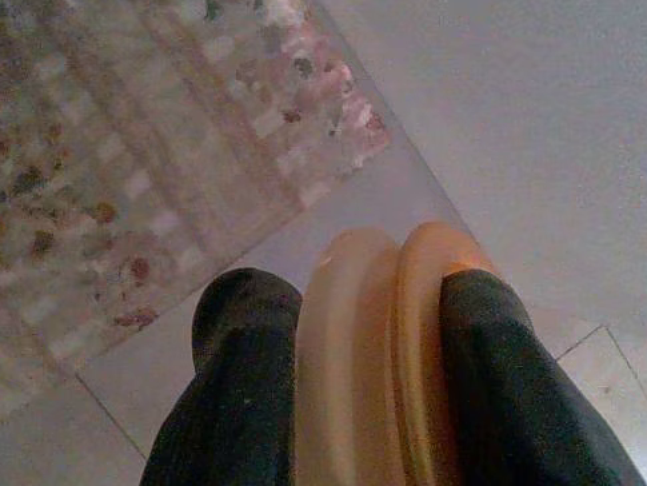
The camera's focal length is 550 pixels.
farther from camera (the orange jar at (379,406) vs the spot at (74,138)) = the spot at (74,138)
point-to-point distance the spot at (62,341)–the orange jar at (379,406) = 672 millimetres
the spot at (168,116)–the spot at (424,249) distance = 623 millimetres
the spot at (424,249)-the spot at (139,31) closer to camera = the spot at (424,249)
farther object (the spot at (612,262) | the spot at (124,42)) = the spot at (124,42)
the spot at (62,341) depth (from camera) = 649 millimetres
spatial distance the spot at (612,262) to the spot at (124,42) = 569 millimetres
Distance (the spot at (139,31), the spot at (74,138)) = 147 millimetres
